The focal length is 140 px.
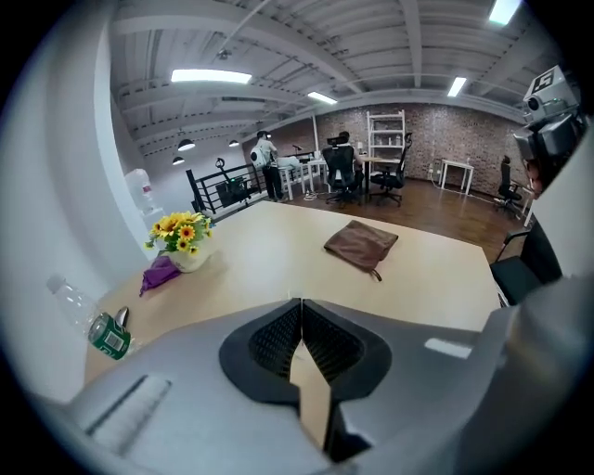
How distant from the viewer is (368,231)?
1.230 feet

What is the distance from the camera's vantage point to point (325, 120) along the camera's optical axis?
3.946m

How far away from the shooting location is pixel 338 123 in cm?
379.8

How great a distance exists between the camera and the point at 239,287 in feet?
0.936

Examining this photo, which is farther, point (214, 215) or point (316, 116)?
point (316, 116)

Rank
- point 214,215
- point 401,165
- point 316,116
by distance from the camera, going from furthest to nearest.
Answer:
point 316,116 > point 214,215 > point 401,165

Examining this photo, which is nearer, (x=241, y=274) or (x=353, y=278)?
(x=353, y=278)

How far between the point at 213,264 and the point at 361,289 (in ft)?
1.246

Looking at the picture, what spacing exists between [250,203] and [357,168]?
228.5 centimetres

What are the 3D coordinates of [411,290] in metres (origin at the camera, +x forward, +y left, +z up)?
(0.211, -0.209, -0.105)

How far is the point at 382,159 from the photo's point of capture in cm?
354.5

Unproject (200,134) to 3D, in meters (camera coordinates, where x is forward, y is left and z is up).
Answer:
(3.757, 3.563, 3.616)

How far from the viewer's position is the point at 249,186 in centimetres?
251.2

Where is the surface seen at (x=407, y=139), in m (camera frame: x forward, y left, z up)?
(1.846, -1.934, 1.703)

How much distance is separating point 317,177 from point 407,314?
4.987 m

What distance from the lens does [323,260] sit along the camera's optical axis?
1.067 feet

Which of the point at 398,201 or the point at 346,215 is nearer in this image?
the point at 346,215

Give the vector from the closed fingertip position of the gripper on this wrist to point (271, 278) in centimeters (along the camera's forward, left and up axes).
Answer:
(18.8, 7.0, -4.4)

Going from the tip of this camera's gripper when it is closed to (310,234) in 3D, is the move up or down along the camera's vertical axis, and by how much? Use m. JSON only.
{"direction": "up", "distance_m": 0.055}

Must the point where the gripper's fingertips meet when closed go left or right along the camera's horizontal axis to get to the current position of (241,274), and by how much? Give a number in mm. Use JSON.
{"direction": "left", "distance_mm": 148}

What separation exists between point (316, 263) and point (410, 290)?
0.204 metres

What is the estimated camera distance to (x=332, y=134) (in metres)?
4.057

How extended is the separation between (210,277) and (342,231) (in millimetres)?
378

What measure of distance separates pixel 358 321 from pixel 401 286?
0.227 meters

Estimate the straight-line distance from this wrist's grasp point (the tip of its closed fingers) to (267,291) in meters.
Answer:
0.185

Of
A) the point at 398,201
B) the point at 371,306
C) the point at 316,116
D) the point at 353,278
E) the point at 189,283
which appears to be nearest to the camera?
the point at 371,306

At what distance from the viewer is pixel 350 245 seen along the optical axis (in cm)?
34.0
